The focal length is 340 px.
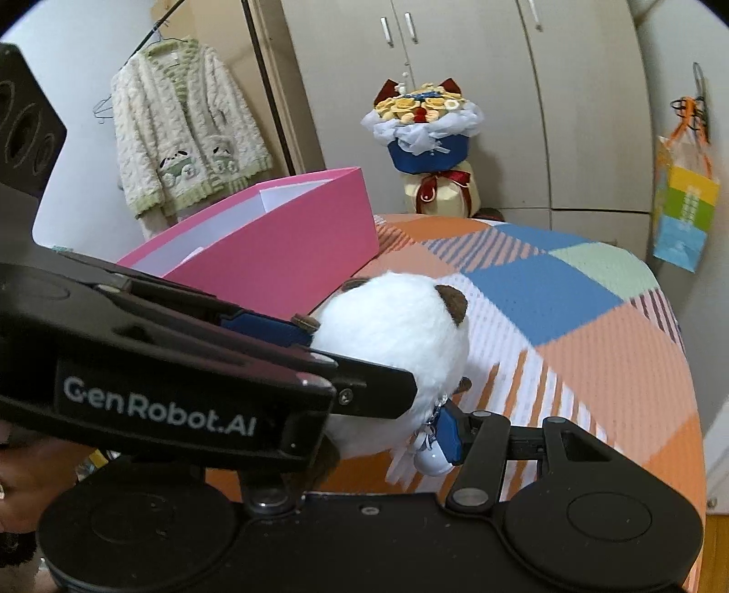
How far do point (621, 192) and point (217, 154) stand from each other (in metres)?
1.299

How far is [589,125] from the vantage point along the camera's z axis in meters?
0.661

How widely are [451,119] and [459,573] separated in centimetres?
75.5

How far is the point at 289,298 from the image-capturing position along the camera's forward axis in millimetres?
305

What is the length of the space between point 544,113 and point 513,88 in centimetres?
10.8

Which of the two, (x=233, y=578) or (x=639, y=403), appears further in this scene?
(x=639, y=403)

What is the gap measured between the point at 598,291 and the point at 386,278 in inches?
9.49

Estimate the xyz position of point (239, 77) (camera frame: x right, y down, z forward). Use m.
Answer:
(-0.503, -0.960, 1.008)

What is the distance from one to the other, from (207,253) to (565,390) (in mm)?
265

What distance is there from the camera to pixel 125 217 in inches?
49.21

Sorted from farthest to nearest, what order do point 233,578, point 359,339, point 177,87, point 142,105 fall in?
point 177,87, point 142,105, point 359,339, point 233,578

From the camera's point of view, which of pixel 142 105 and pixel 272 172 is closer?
pixel 142 105

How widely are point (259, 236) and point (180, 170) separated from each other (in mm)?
910

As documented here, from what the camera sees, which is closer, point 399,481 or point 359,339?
point 359,339

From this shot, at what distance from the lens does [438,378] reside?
124 mm

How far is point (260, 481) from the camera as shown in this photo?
65 millimetres

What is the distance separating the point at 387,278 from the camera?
13.9 centimetres

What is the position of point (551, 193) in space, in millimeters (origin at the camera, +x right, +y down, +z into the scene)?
(526, -372, 827)

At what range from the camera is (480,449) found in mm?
77

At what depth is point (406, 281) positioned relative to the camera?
0.135m

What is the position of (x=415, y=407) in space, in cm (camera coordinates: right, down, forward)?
(1.7, 3.1, 12.1)

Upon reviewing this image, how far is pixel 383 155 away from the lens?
951 mm

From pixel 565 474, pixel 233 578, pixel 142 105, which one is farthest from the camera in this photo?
pixel 142 105
